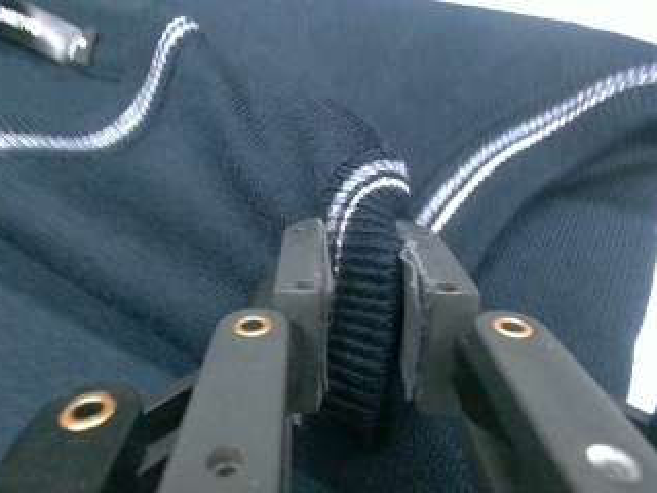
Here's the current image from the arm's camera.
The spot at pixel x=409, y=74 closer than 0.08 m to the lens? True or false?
false
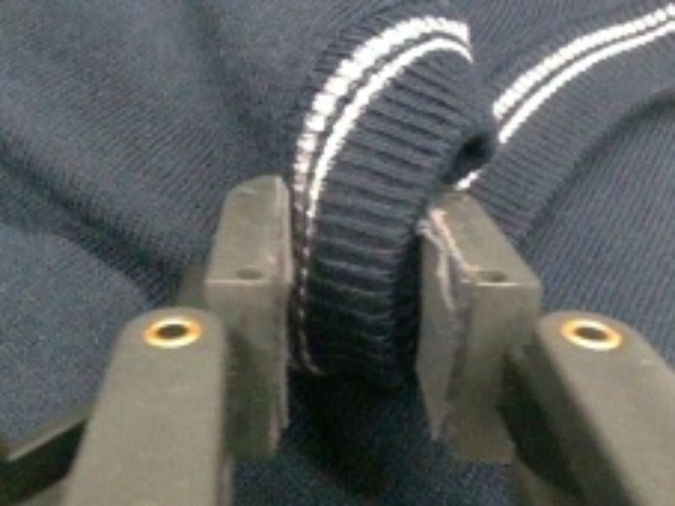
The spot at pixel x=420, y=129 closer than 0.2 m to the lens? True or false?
true
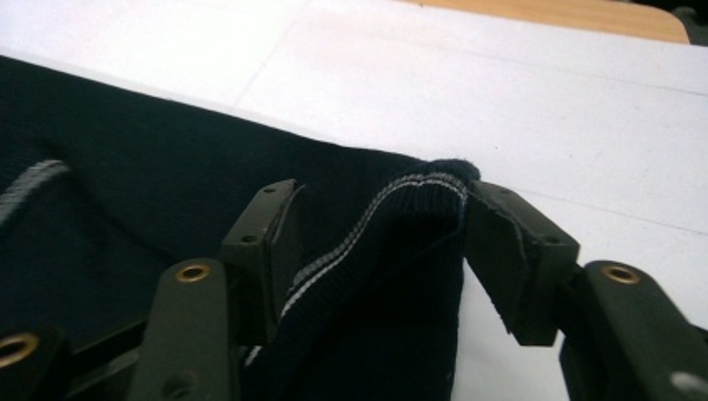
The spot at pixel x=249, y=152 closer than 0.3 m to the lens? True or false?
true
